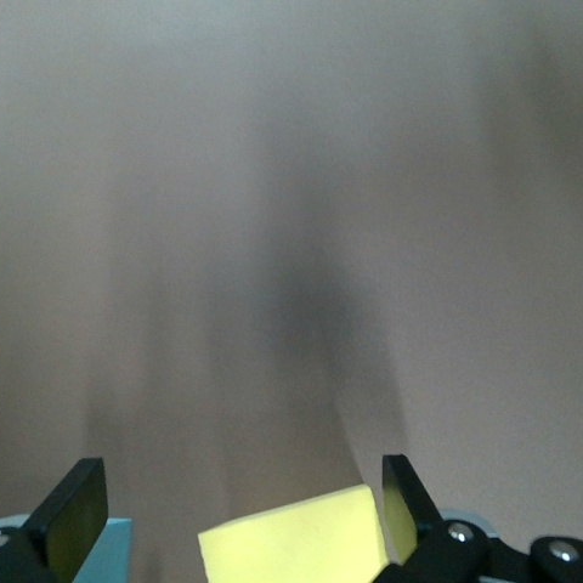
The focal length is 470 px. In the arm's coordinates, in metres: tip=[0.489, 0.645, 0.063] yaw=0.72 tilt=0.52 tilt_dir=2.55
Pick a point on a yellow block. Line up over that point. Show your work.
Yellow block: pixel (290, 542)
Where the gripper would land: (274, 469)
Gap right in the image ≈ 0.013 m
Gap up in the image ≈ -0.026 m
Image right, in the arm's axes = (cos(yaw), sin(yaw)) = (cos(0.72), sin(0.72)) = (0.752, 0.659)
Image up, in the arm's axes = (-sin(yaw), cos(yaw)) = (-0.659, 0.752)
Move = gap right × image right + gap up × image up = 0.013 × (0.752, 0.659) + (-0.026) × (-0.659, 0.752) = (0.027, -0.011) m
Goal = tip + move = (0.489, 0.645) + (0.027, -0.011) = (0.516, 0.634) m
Distance to move = √(0.027² + (-0.011)²) = 0.029 m
Lined up before moving (within 0.02 m)? 0.029 ≥ 0.02, so no
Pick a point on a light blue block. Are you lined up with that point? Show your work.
Light blue block: pixel (118, 560)
Where the gripper would land: (274, 469)
Gap right in the image ≈ -0.073 m
Gap up in the image ≈ -0.039 m
Image right, in the arm's axes = (cos(yaw), sin(yaw)) = (cos(0.72), sin(0.72)) = (0.752, 0.659)
Image up, in the arm's axes = (-sin(yaw), cos(yaw)) = (-0.659, 0.752)
Move = gap right × image right + gap up × image up = -0.073 × (0.752, 0.659) + (-0.039) × (-0.659, 0.752) = (-0.029, -0.077) m
Goal = tip + move = (0.489, 0.645) + (-0.029, -0.077) = (0.460, 0.568) m
Distance to move = √((-0.029)² + (-0.077)²) = 0.082 m
Lined up (within 0.02 m)? 0.082 ≥ 0.02, so no
